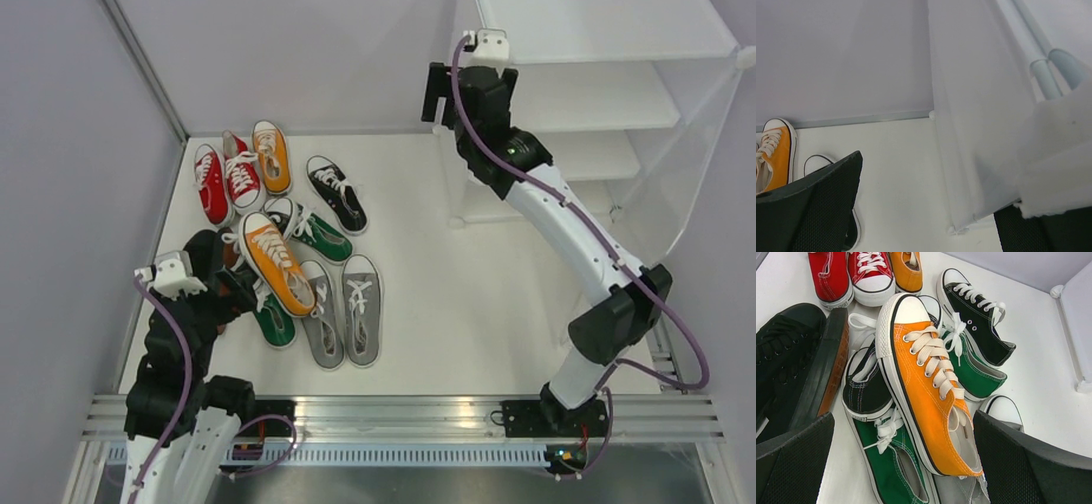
[INFO] the orange sneaker at (927, 391) lateral displacement relative to the gripper: right 3.1 centimetres
[INFO] the green sneaker at (889, 470) horizontal side vs hand: left
[INFO] the larger all-black shoe at (769, 373) approach depth from fingertips: 12.8 centimetres
[INFO] left/right shift for the black sneaker at (972, 327): right 14.1 centimetres
